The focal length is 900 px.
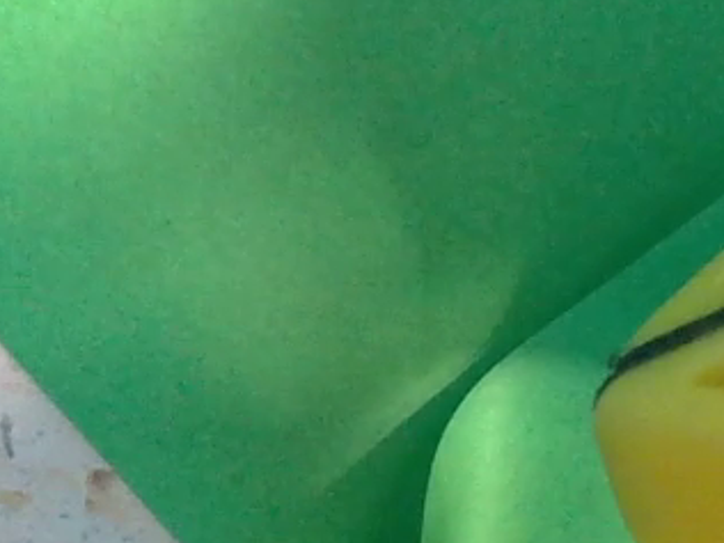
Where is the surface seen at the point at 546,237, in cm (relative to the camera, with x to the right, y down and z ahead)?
(1.8, -0.3, 8.8)

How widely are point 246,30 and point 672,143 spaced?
0.043 meters

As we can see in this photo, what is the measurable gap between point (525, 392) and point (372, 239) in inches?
0.86

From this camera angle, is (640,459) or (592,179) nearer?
(640,459)

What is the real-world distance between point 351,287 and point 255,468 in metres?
0.019

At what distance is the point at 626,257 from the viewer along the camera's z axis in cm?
9.0

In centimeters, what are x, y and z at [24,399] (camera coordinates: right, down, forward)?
(-2.9, 1.1, 8.0)

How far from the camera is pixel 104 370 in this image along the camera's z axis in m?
0.081

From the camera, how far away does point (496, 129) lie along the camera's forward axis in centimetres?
8.6

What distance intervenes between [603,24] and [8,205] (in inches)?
2.24

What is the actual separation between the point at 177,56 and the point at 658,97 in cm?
4.6

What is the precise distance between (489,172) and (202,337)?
0.102 ft

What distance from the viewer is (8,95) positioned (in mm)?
77

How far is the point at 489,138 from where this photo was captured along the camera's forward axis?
86 millimetres

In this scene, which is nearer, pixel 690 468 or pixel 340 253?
pixel 690 468

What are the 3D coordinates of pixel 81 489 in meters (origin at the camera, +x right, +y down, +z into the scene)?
(-0.025, 0.020, 0.081)

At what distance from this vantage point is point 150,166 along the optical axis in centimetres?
8.0

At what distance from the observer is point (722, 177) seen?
0.091 m

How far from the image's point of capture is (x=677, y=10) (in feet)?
0.290

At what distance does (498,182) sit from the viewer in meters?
0.086
